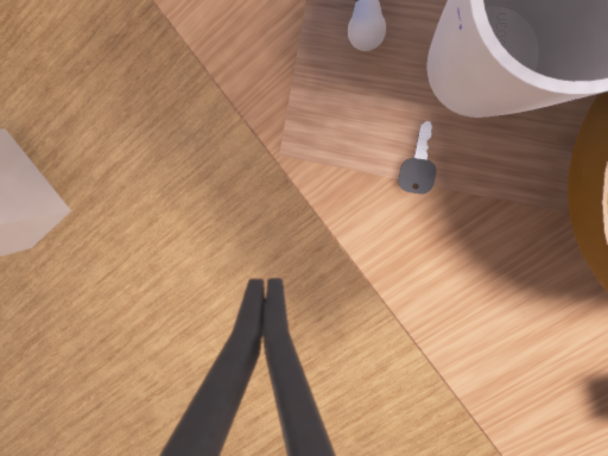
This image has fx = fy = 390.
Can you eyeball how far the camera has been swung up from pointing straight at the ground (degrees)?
14
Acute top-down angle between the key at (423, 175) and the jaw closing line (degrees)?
81
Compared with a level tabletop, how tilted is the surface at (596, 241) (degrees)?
89
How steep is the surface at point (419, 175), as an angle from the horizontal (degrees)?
0
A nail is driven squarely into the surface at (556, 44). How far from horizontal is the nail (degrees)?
3
